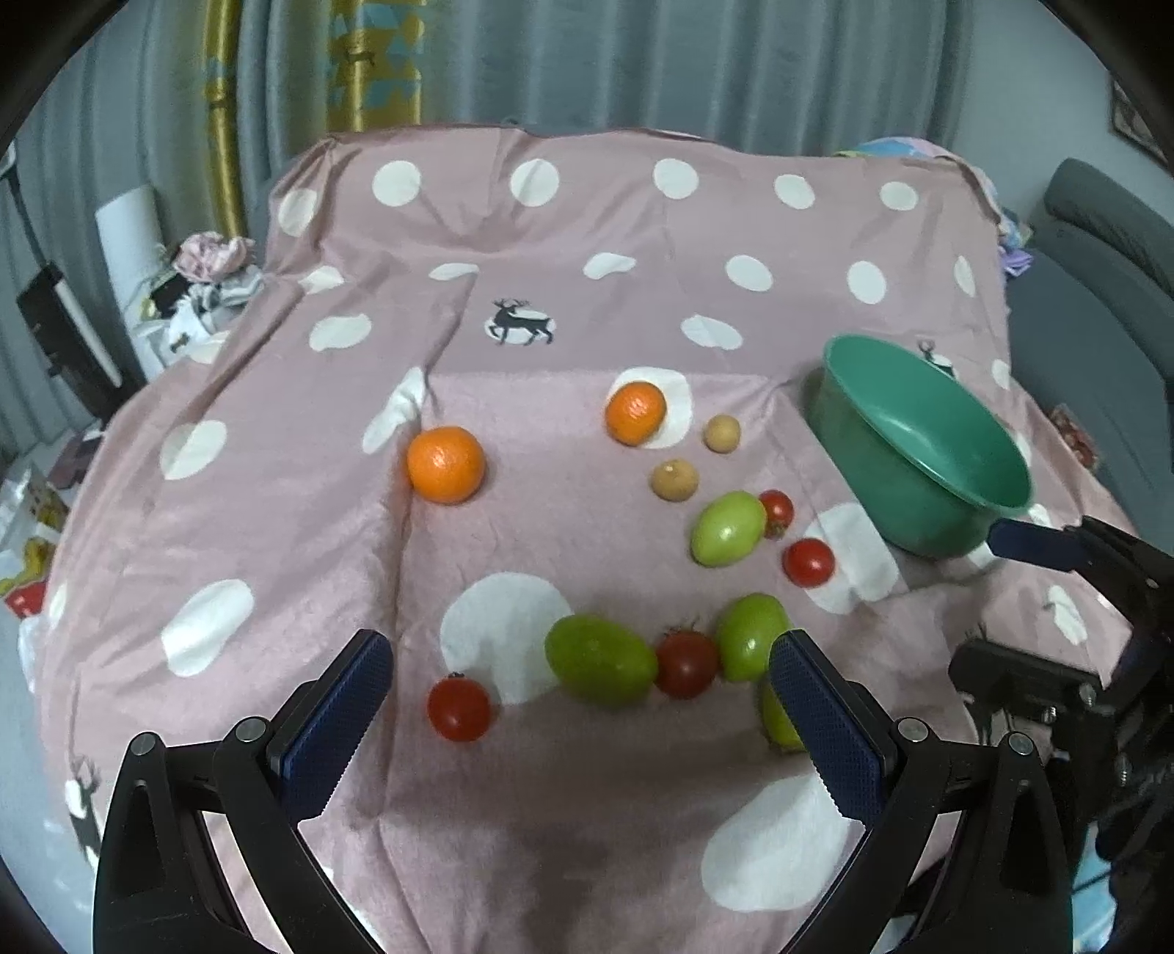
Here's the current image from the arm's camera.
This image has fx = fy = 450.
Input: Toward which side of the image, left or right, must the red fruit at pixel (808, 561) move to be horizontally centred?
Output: Left.
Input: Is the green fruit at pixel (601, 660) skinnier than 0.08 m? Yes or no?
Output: Yes.
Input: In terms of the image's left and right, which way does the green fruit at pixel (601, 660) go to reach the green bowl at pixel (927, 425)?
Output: Right.
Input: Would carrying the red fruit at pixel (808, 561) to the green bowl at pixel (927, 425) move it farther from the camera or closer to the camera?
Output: Farther.
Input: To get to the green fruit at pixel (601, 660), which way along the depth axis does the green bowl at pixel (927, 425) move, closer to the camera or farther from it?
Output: Closer.
